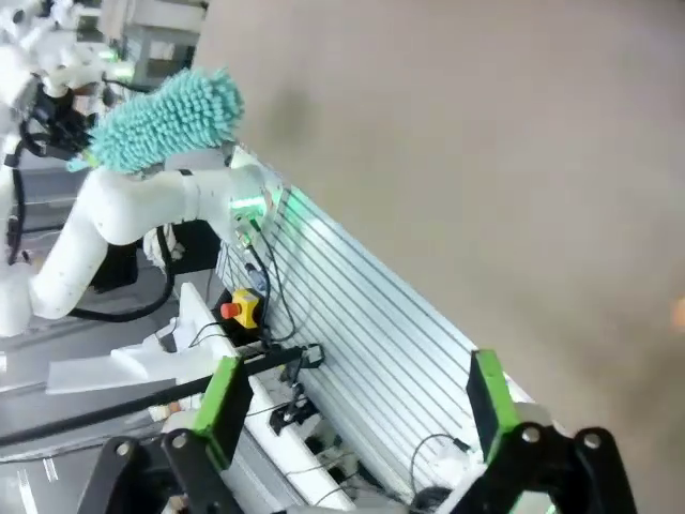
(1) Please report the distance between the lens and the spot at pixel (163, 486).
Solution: approximately 8.7 cm
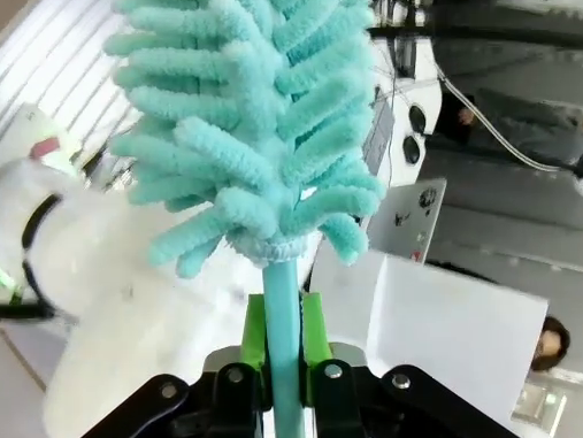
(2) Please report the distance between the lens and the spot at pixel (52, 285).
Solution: approximately 30.7 cm
